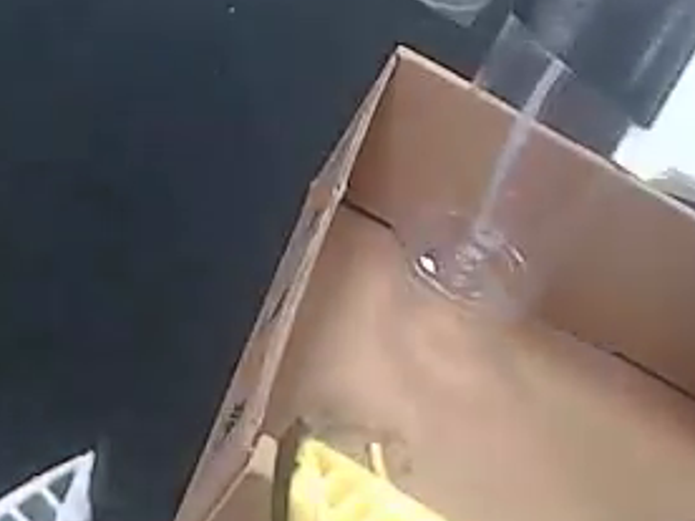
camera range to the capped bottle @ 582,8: 20.8 centimeters.
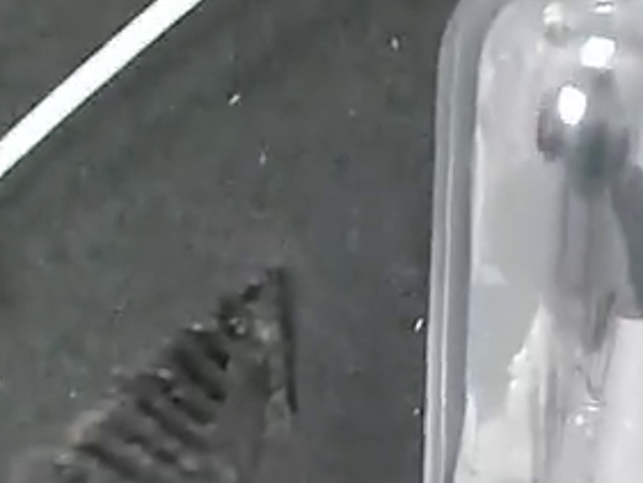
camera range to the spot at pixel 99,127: 15.1 centimeters.
